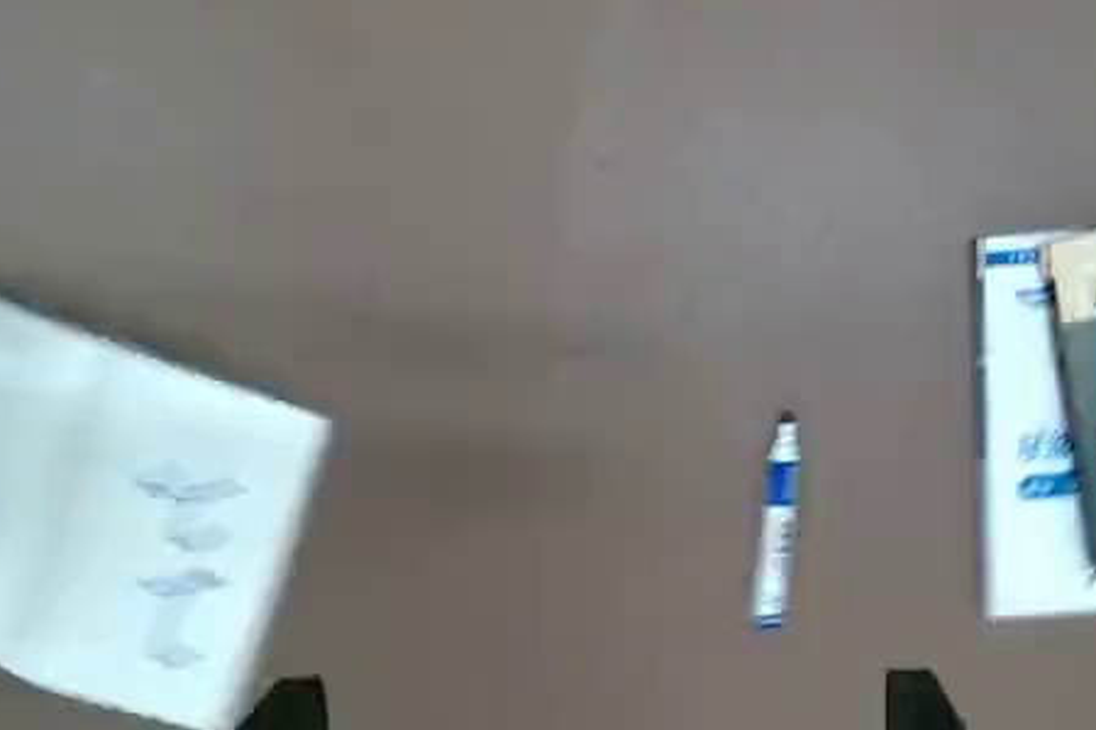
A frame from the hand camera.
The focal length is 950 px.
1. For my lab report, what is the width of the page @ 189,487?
0.13 meters
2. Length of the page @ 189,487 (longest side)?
0.22 meters
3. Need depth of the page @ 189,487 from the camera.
0.57 meters
